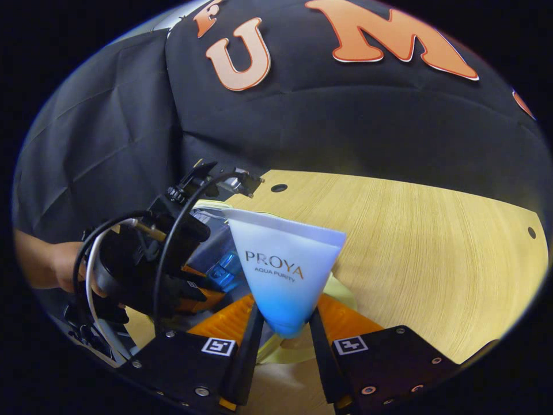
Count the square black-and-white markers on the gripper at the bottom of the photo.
There are two square black-and-white markers.

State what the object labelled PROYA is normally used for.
Holding and dispensing a skincare product

Am I right that the white-to-blue tube located at (282, 271) is closer to the camera than the light wooden table located at (430, 248), or not?
yes

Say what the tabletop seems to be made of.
The tabletop seems to be made of light wood or a wood-look laminate.

Range to the spot at (245, 311)? A rough figure will do. Don't use digits.
one hundred five millimetres

How far is the spot at (317, 212) from where the picture was taken? A rough figure will do. Don't use digits.
four hundred thirty-eight millimetres

